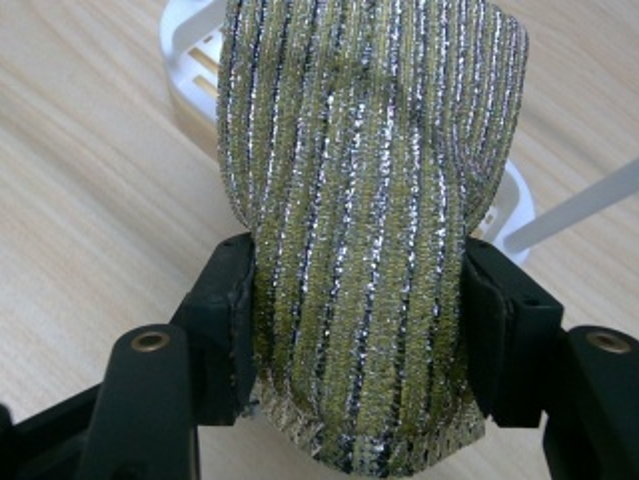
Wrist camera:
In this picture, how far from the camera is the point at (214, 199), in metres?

Maybe 0.173 metres.

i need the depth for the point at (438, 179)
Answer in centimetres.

That's 8.1 centimetres.

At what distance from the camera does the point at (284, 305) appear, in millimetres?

It's roughly 82 millimetres from the lens.

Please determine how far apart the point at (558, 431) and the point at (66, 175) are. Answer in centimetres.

Roughly 17.5 centimetres in a straight line.

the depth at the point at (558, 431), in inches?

The depth is 2.7 inches.

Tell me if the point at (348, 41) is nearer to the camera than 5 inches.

yes

